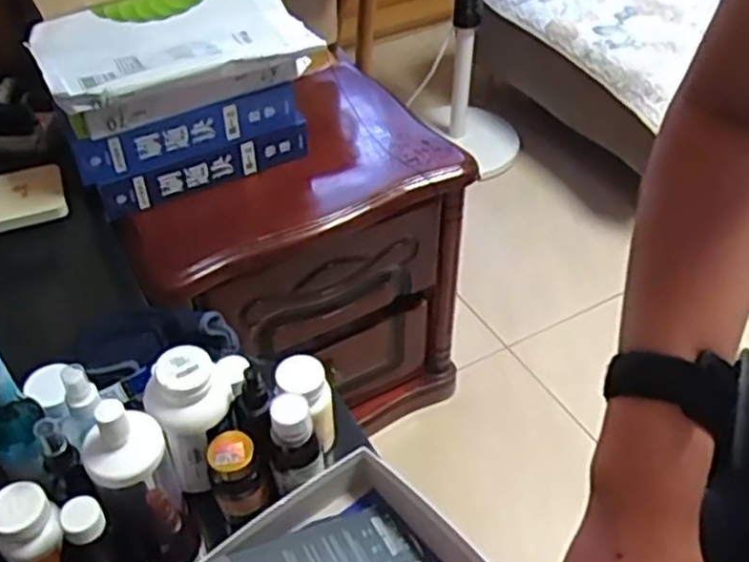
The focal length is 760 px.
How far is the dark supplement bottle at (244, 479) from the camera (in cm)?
65.7
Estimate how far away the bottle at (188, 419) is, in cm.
68.6
